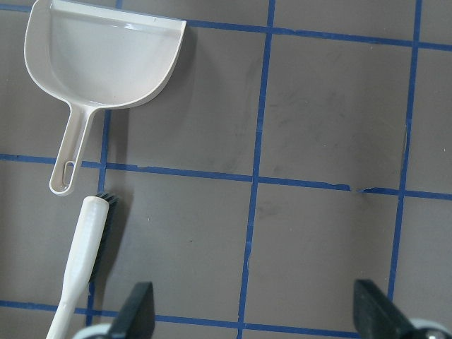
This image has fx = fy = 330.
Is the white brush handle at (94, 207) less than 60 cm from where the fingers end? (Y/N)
Y
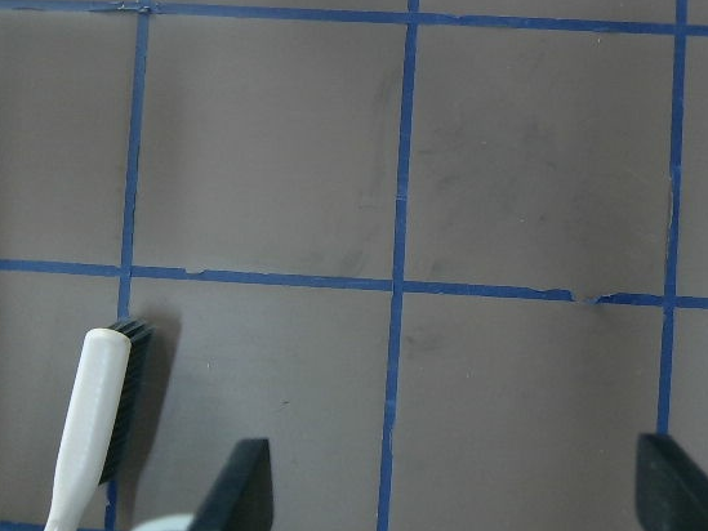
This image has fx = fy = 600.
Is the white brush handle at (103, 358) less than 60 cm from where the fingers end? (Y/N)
Y
